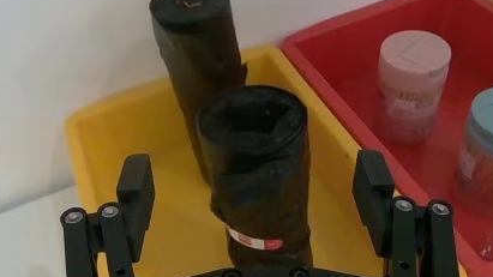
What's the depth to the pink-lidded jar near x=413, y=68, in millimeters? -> Around 340 millimeters
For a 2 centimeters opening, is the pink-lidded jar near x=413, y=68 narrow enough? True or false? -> False
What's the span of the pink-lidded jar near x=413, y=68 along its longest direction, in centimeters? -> Around 8.9 centimeters
